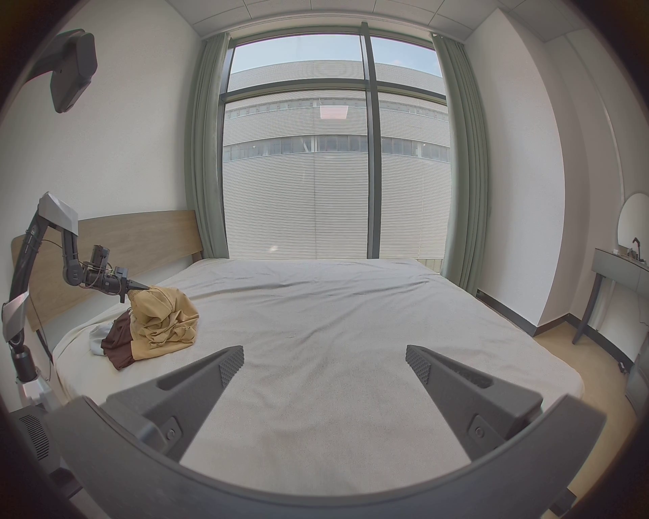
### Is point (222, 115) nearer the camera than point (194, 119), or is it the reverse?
Point (222, 115) and point (194, 119) differ in depth, and the closer of them is point (194, 119).

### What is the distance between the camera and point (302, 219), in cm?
Relative to the camera, point (302, 219) sits at a depth of 155 cm.

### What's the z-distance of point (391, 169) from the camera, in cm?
The distance from the camera to point (391, 169) is 134 cm.

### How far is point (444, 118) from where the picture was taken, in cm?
Point (444, 118) is at a depth of 120 cm.

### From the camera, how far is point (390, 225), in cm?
The distance between the camera and point (390, 225) comes out to 144 cm.

